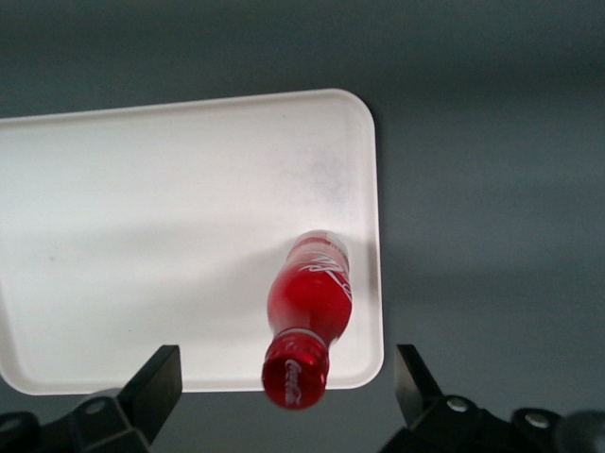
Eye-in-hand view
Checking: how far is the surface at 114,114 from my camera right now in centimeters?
31.3 centimetres
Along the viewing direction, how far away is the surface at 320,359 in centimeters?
15.1 centimetres
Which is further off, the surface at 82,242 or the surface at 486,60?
the surface at 82,242
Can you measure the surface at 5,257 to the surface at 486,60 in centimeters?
46.4 centimetres
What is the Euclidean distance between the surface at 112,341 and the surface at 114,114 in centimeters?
21.5 centimetres
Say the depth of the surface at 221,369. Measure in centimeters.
35.3 centimetres
